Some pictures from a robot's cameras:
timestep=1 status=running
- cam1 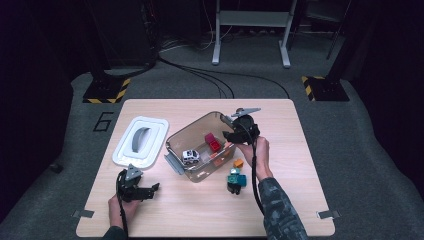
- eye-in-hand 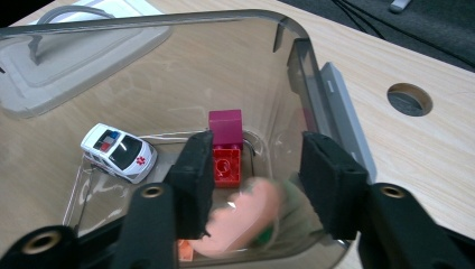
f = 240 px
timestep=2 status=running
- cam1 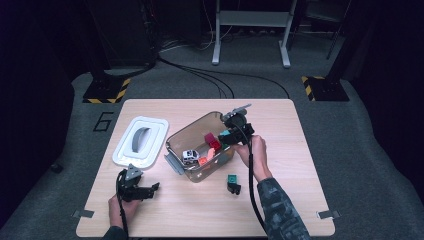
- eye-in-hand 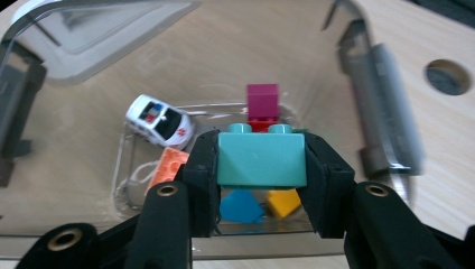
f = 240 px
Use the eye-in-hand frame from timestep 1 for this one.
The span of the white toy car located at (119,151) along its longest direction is 2.6 in.
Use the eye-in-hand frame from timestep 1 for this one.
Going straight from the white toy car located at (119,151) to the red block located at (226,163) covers 3.9 in.
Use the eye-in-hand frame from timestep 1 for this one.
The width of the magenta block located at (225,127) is 1.2 in.
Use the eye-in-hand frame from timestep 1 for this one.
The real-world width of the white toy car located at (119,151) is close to 1.6 in.
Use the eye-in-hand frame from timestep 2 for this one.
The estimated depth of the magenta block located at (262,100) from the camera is 9.4 in.
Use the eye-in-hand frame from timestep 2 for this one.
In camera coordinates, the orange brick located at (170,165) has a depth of 9.0 in.
